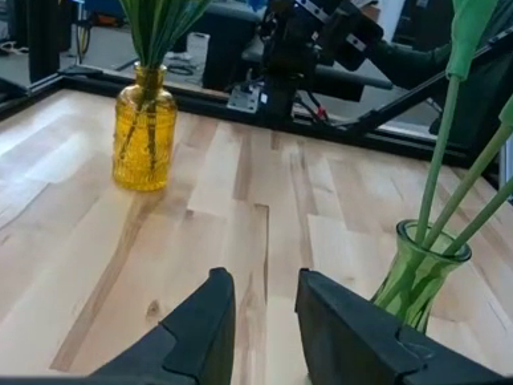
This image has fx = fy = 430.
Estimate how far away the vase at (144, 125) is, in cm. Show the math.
True size ≈ 12.5 cm
Edge pixels: (141, 190), (148, 68)
Size in the image = sqrt((148 - 141)^2 + (190 - 68)^2) = 122 px
Depth = focal length * true size / size in the image = 430 * 12.5 / 122 = 44.1 cm
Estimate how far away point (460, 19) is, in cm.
20.8
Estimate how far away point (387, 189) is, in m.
0.596
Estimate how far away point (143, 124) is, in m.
0.439
